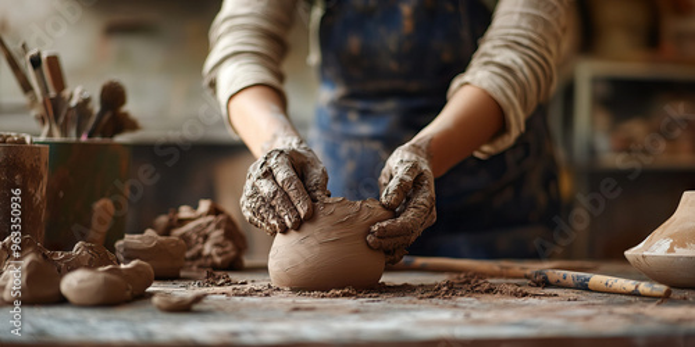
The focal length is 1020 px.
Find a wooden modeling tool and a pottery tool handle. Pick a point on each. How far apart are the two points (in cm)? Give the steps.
Wooden modeling tool: pixel (541, 275), depth ≈ 120.4 cm
Pottery tool handle: pixel (598, 283), depth ≈ 113.1 cm
Difference across the image ≈ 4.9 cm
Depth difference = 120.4 - 113.1 = 7.3 cm
Total distance = √(difference across the image² + depth difference²) = √(4.9² + 7.3²) = 8.8 cm
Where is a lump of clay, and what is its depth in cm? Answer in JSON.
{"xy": [330, 247], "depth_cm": 113.4}
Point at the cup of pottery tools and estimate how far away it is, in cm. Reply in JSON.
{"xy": [86, 190], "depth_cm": 133.0}
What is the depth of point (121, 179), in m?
1.38
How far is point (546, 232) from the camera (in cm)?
165.4
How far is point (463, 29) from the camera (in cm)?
162.7
